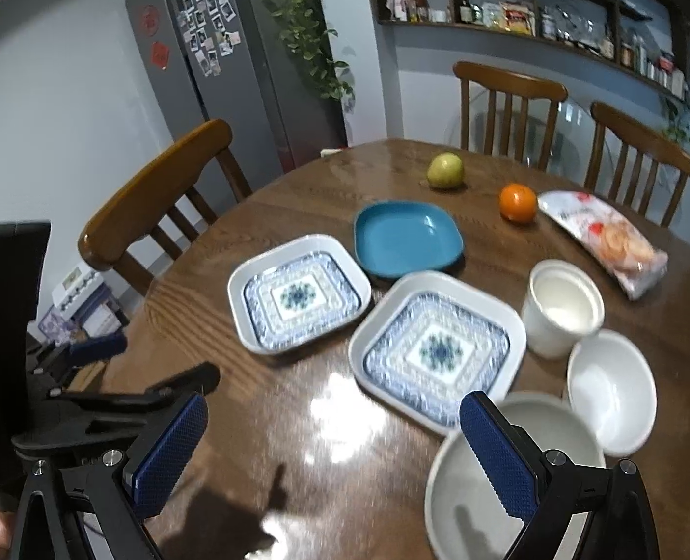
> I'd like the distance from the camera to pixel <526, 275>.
327 millimetres
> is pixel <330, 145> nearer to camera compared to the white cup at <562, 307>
No
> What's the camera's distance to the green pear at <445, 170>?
433 millimetres
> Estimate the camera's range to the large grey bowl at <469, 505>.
170 millimetres
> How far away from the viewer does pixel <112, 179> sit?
1253 millimetres
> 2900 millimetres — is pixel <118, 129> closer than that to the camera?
Yes
